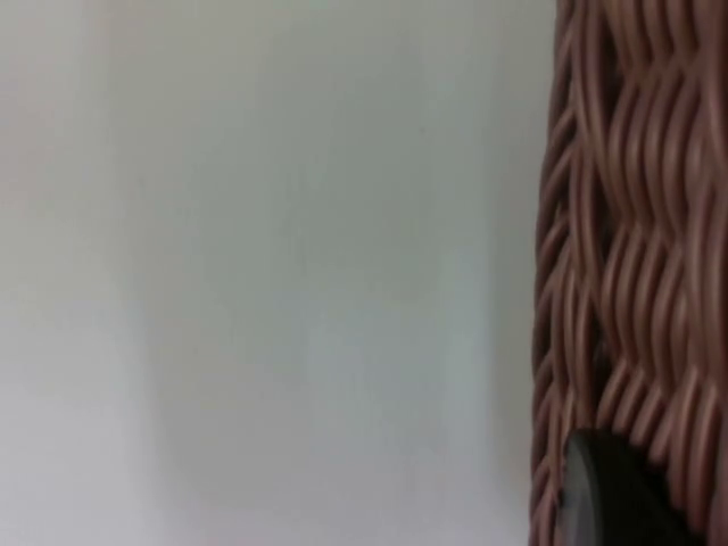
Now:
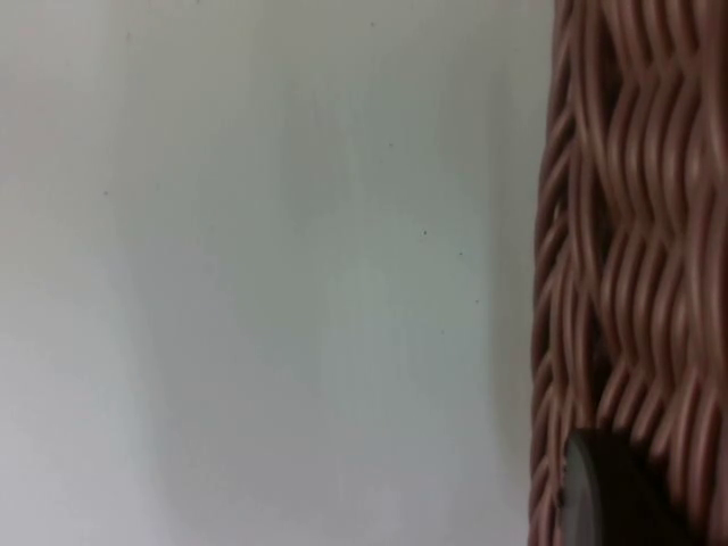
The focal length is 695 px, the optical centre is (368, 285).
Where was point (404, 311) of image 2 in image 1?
[366, 433]
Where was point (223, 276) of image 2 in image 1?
[198, 393]
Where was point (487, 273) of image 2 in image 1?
[446, 402]
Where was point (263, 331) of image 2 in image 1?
[230, 447]
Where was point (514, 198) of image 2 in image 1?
[475, 334]
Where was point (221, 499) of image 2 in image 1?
out of view
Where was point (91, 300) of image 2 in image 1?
[70, 410]
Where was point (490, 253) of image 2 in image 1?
[450, 383]
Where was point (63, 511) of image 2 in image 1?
out of view
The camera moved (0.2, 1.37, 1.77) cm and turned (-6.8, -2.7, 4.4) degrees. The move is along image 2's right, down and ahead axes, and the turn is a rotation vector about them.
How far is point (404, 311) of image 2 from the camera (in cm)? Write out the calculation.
Match in image 1: (366, 433)
Lens distortion: small
Corrected for the turn = (366, 433) rotated by (6.8, 2.7, -4.4) degrees = (407, 347)
Shift in y = 347 - 311 = 36 px
Pixels from centre = 347 - 285 = 62 px
Depth = (focal length * move down - pixels from centre * move ahead) / shift = (695 * 1.37 - 62 * 1.77) / 36 = (952.15 - 109.74) / 36 = 842.41 / 36 = 23.4 cm
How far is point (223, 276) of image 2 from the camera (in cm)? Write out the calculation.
Match in image 1: (198, 393)
Lens distortion: small
Corrected for the turn = (198, 393) rotated by (6.8, 2.7, -4.4) degrees = (240, 320)
Shift in y = 320 - 276 = 44 px
Pixels from centre = 320 - 285 = 35 px
Depth = (focal length * move down - pixels from centre * move ahead) / shift = (695 * 1.37 - 35 * 1.77) / 44 = (952.15 - 61.95) / 44 = 890.2 / 44 = 20.2 cm
